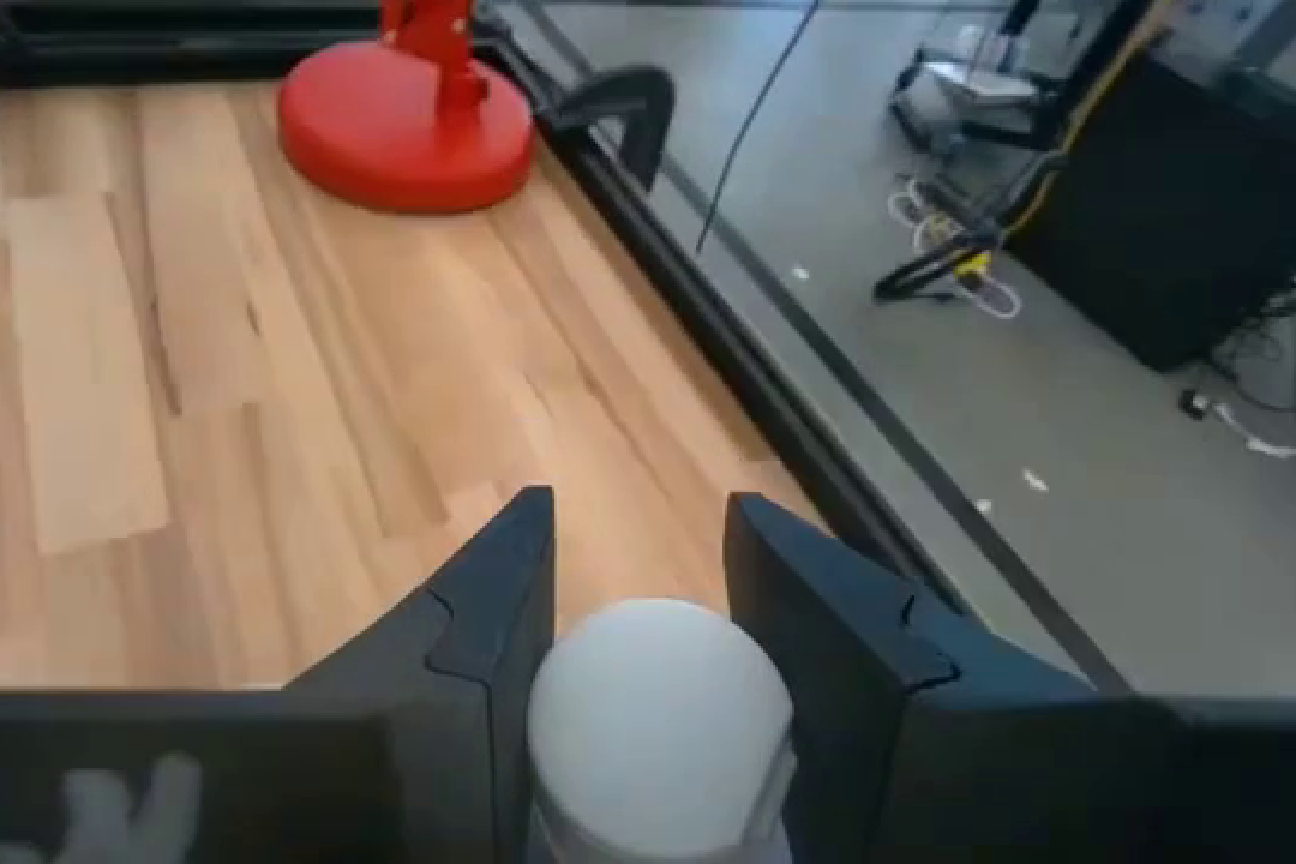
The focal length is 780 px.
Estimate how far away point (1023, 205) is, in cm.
205.8
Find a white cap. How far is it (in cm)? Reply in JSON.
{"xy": [658, 697], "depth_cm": 7.6}
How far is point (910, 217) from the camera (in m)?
2.154
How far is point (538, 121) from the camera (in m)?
0.475
